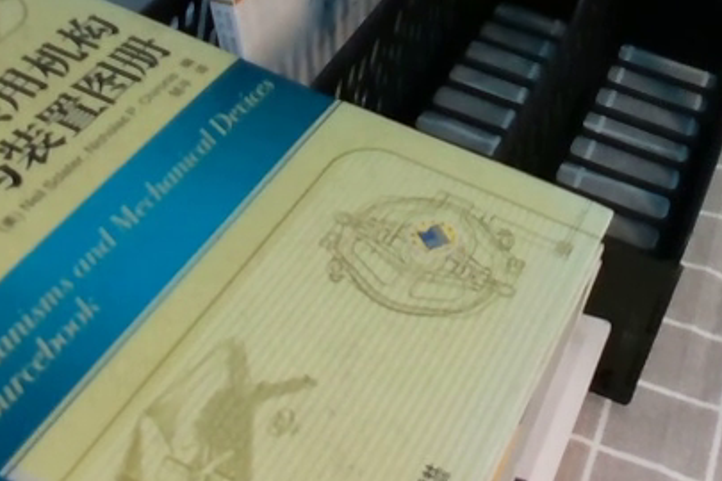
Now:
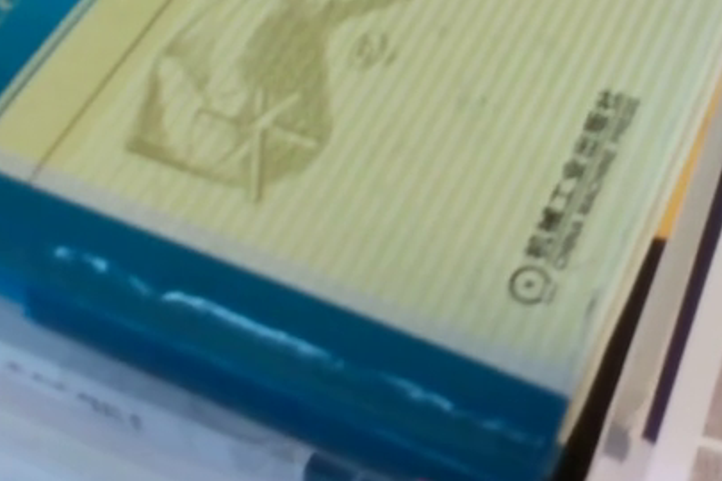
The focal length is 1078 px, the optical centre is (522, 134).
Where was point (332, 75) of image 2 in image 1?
[256, 439]
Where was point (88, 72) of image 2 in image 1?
[93, 421]
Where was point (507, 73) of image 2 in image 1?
[369, 448]
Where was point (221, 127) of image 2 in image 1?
[180, 470]
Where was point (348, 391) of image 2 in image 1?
out of view
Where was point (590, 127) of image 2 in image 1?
out of view
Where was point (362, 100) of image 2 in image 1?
[275, 459]
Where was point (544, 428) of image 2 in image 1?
out of view
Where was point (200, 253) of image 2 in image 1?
out of view
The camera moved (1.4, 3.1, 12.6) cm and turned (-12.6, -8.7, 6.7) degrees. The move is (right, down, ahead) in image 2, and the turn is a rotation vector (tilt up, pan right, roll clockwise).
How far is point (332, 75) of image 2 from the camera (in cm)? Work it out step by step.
Match in image 1: (256, 439)
Lens distortion: small
Corrected for the turn = (256, 439) rotated by (12.6, 8.7, -6.7) degrees = (453, 208)
Disparity in y = 208 - 75 = 133 px
Pixels from centre = 208 - 134 = 74 px
Depth = (focal length * move down - pixels from centre * move ahead) / disparity = (1078 * 3.1 - 74 * 12.6) / 133 = (3341.8 - 932.4) / 133 = 2409.4 / 133 = 18.1 cm
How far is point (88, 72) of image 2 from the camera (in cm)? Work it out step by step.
Match in image 1: (93, 421)
Lens distortion: small
Corrected for the turn = (93, 421) rotated by (12.6, 8.7, -6.7) degrees = (305, 205)
Disparity in x = 305 - 88 = 217 px
Pixels from centre = 305 - 522 = -217 px
Depth = (focal length * move right - pixels from centre * move ahead) / disparity = (1078 * 1.4 - (-217) * 12.6) / 217 = (1509.2 - (-2734.2)) / 217 = 4243.4 / 217 = 19.6 cm
